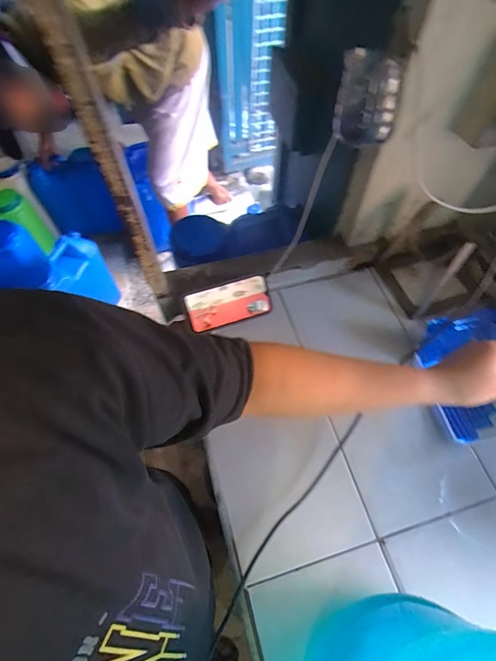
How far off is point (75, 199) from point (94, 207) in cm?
7.0

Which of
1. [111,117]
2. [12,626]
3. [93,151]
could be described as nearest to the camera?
[12,626]

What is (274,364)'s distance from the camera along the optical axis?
35.6 cm

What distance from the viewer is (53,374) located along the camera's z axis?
6.38 inches

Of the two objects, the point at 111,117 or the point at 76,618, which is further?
the point at 111,117

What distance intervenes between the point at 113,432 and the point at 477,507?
559 mm

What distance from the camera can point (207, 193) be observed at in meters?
1.75

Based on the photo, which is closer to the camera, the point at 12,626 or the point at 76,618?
the point at 12,626

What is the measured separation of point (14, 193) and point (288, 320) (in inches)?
48.80

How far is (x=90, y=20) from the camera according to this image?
0.69 metres

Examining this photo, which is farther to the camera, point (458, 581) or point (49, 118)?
point (49, 118)

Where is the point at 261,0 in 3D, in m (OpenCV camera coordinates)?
(0.069, -1.629, 1.703)

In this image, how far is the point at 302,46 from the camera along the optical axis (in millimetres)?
814

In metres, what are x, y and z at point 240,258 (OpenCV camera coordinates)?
(-0.014, -0.137, 0.657)

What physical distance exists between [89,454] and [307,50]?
1.01m

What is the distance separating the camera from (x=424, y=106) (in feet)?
1.49

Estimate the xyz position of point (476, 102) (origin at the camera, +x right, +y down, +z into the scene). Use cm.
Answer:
(30.7, -30.7, 46.5)

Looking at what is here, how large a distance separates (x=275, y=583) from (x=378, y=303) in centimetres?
49.7

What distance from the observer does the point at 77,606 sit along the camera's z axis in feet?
0.55

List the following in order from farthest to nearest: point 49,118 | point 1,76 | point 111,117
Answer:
point 111,117 > point 49,118 > point 1,76

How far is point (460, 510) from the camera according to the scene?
50.6cm

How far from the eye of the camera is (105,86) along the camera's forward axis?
0.97 meters

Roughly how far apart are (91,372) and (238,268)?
0.49m
